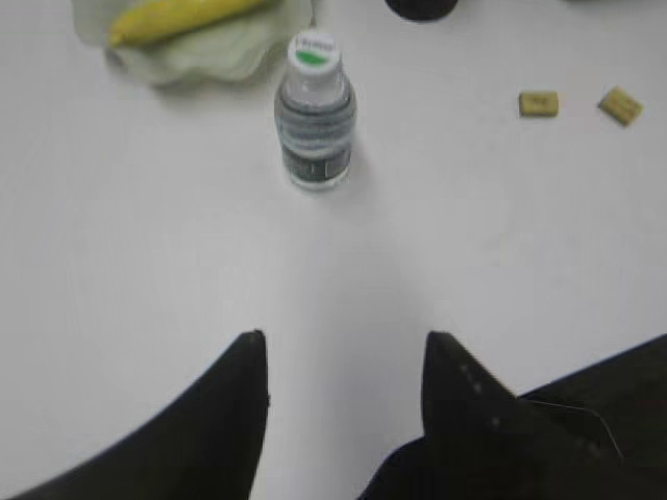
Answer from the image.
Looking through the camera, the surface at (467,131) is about 48.0 centimeters away.
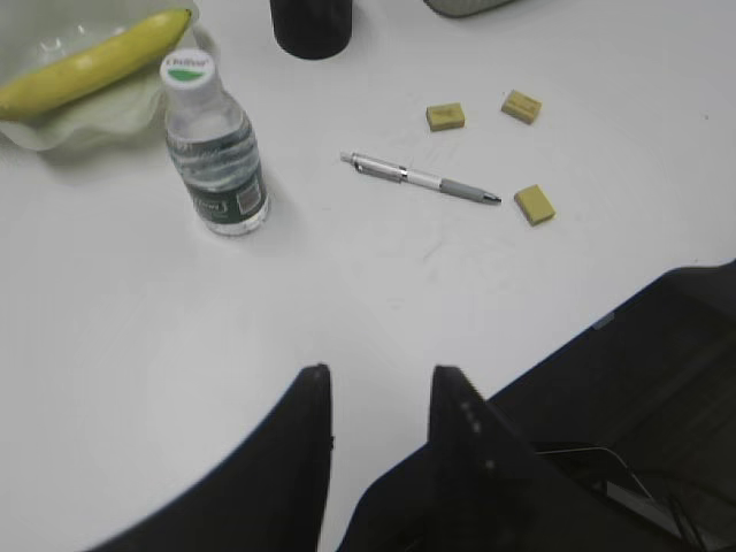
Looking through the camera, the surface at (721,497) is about 109.7 centimeters away.
